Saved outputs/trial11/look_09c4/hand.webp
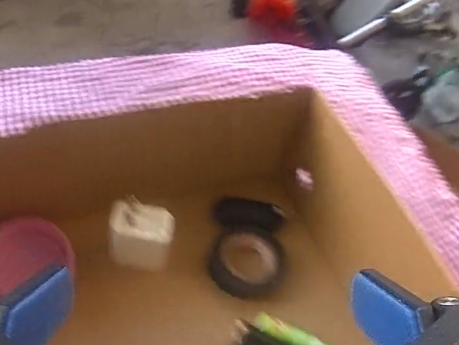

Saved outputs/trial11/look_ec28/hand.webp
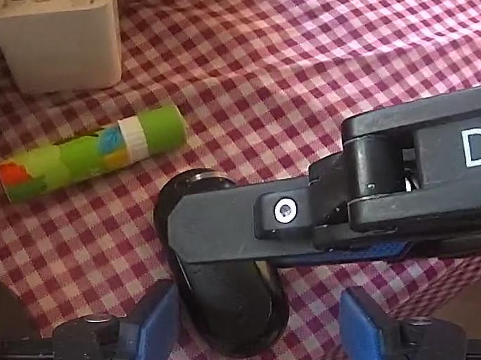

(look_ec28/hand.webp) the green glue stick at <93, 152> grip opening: 0.5 inches.
